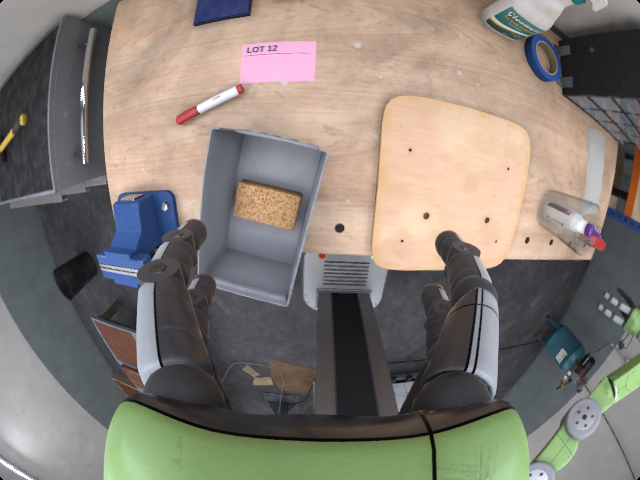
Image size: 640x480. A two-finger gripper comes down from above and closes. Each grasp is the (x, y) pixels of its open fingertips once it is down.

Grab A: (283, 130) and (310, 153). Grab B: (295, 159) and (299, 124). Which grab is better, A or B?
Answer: B

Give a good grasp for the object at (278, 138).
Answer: [[269, 120], [285, 155]]

